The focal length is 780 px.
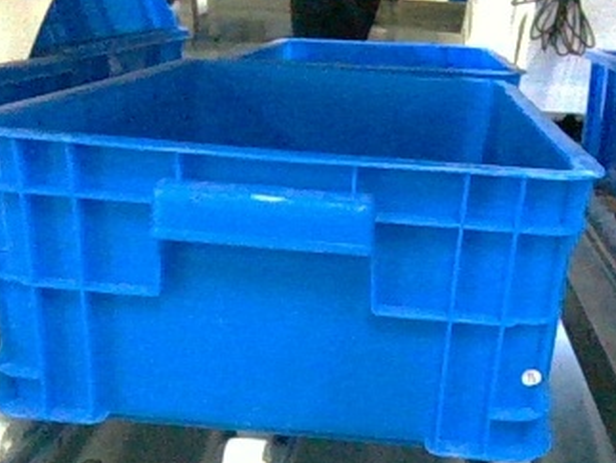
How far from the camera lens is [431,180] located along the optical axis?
14.14 inches

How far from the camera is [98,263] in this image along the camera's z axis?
401 mm

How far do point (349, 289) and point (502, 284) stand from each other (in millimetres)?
76

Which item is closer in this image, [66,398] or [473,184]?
[473,184]

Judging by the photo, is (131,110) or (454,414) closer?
(454,414)

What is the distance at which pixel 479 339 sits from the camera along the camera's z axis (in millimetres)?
384

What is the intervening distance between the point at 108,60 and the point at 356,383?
0.639 metres

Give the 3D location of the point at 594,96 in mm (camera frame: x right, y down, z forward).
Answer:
(423, -200, 1120)

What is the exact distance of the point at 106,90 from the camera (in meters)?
0.573

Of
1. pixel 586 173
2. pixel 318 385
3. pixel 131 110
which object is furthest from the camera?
pixel 131 110

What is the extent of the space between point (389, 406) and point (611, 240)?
1.684 ft

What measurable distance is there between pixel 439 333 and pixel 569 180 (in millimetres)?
100

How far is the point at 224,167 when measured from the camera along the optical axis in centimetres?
37.1

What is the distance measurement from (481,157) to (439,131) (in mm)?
50

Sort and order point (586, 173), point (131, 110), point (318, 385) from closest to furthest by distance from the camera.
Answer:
point (586, 173), point (318, 385), point (131, 110)

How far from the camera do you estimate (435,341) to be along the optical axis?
0.388m

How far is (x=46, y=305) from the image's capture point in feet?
1.363

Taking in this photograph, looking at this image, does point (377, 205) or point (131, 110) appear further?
point (131, 110)

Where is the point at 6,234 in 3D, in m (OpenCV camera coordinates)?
(-0.153, 0.002, 0.411)

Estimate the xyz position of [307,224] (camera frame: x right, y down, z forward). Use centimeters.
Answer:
(0.0, -0.3, 36.1)

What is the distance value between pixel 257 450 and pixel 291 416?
0.028 m

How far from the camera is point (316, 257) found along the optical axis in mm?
381

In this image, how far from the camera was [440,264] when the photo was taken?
37.3cm
